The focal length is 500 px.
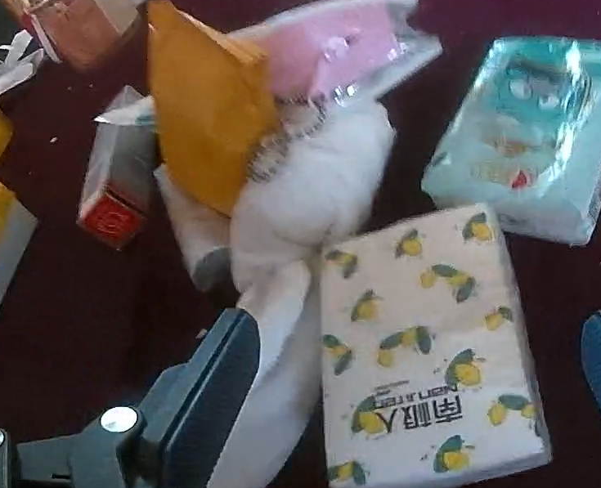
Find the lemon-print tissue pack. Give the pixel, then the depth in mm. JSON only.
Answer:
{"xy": [428, 353], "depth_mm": 120}

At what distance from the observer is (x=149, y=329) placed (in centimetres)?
20.6

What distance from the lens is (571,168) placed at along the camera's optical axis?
0.131 meters

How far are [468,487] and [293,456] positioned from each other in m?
0.054

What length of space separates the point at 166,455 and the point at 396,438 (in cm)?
6.0

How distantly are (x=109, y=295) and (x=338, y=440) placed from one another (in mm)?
150

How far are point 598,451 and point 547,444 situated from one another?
0.020 metres

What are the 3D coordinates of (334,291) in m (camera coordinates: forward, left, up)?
(0.146, -0.010, -0.014)

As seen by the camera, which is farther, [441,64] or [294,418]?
[441,64]

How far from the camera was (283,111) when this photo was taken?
160 millimetres

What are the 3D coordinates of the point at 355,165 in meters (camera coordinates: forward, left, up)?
(0.158, -0.017, 0.025)

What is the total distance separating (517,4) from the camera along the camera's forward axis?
0.208m

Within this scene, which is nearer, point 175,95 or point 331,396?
point 331,396

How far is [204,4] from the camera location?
37.9cm

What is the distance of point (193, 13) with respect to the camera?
1.234ft

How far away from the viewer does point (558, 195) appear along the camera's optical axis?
5.10 inches

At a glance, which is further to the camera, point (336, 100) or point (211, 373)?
point (336, 100)

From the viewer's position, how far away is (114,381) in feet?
0.657
